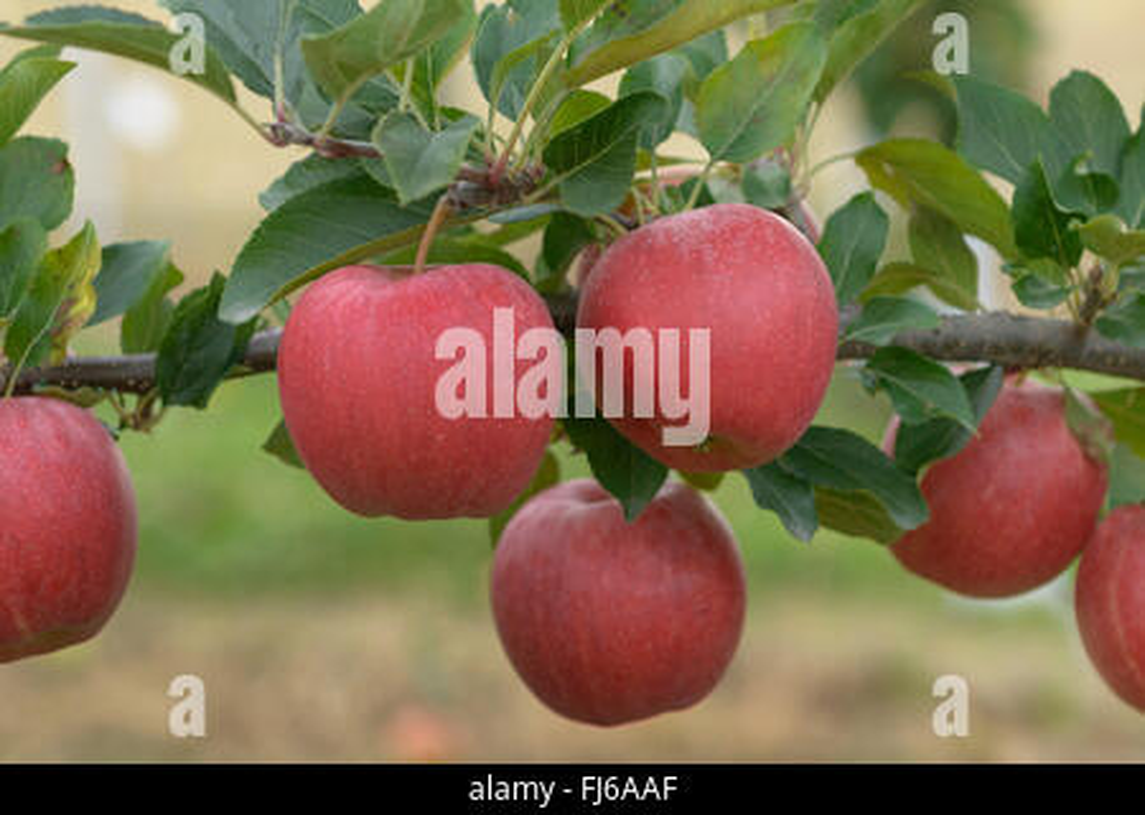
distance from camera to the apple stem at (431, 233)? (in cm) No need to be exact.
63 centimeters.

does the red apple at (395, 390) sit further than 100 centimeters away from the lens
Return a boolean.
False

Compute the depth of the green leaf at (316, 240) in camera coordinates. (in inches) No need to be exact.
25 inches.

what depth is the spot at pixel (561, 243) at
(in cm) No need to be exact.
74 centimeters.

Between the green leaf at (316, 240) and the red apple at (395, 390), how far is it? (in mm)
50 millimeters.

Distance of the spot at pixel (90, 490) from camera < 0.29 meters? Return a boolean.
False

